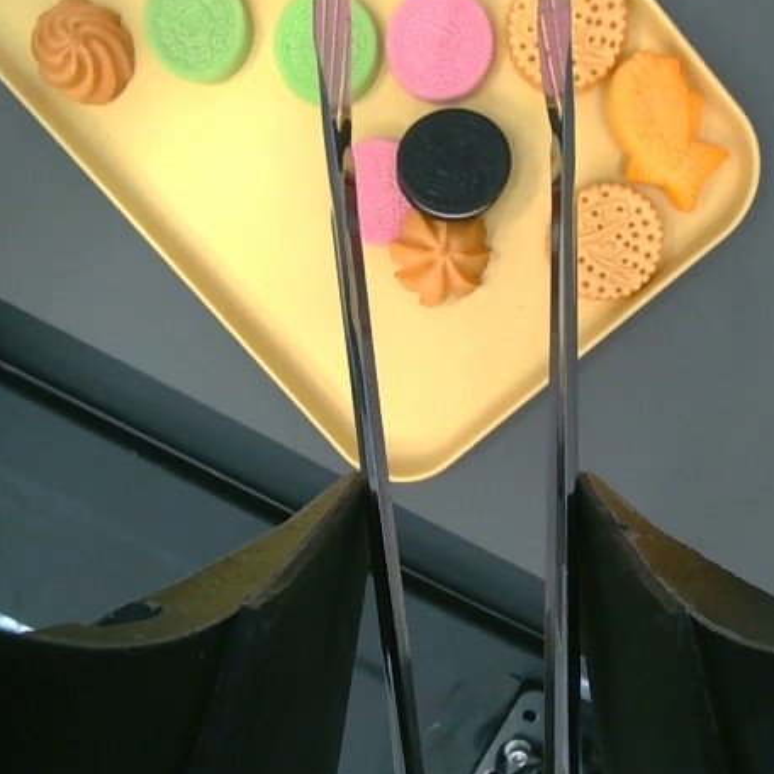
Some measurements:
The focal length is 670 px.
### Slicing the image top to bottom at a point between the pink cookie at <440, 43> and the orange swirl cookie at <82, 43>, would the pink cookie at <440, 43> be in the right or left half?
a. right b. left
a

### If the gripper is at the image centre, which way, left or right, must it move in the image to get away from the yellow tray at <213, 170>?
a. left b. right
b

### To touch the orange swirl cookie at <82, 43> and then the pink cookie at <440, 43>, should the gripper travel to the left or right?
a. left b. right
b

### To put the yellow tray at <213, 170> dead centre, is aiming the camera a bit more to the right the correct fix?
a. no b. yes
a

